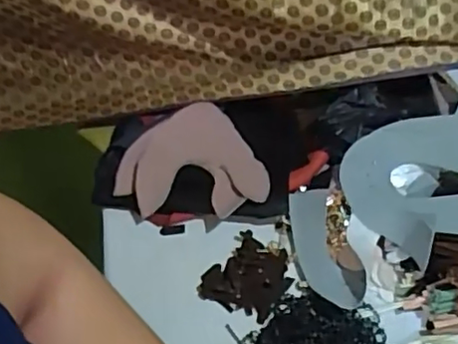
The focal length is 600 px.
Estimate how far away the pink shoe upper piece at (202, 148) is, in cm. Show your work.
Edge pixels: (114, 178), (270, 178)
True size ≈ 19.7 cm
Apparent size = 270 − 114 = 156 px
Depth = focal length × true size ÷ apparent size = 600 × 19.7 ÷ 156 = 75.8 cm
